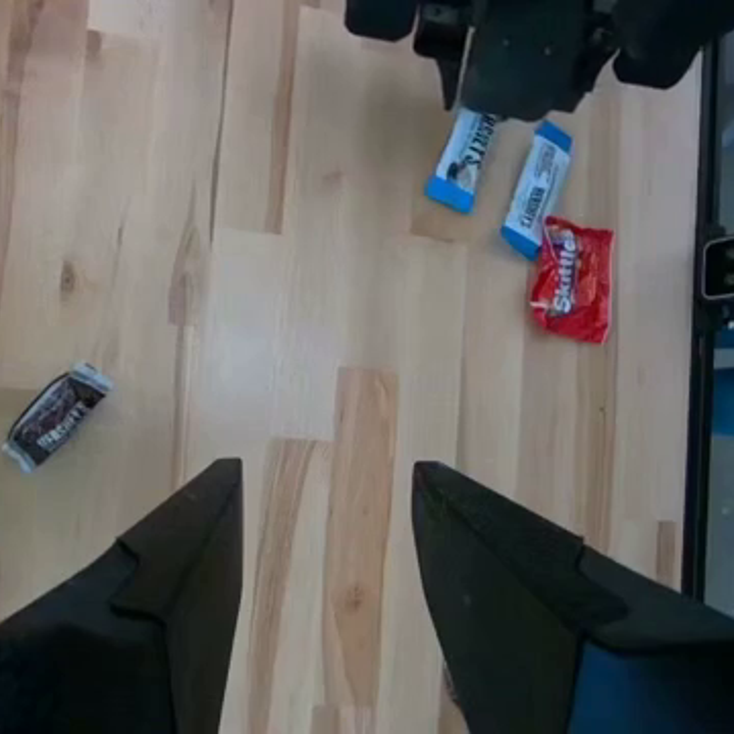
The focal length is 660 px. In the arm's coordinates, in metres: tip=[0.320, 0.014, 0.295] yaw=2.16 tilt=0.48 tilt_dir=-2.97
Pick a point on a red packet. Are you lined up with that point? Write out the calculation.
Red packet: at (575, 257)
Where the gripper would land: (188, 447)
Error right in the picture ≈ 0.262 m
Error up in the picture ≈ 0.127 m
Picture right, in the arm's axes = (cos(yaw), sin(yaw)) = (cos(2.16), sin(2.16)) = (-0.556, 0.831)
Picture up, in the arm's axes = (-sin(yaw), cos(yaw)) = (-0.831, -0.556)
Move = error right × picture right + error up × picture up = 0.262 × (-0.556, 0.831) + 0.127 × (-0.831, -0.556) = (-0.251, 0.147) m
Goal = tip + move = (0.320, 0.014) + (-0.251, 0.147) = (0.069, 0.161) m
Length of the move = √((-0.251)² + 0.147²) = 0.291 m
Lined up (within 0.02 m)? 0.291 ≥ 0.02, so no
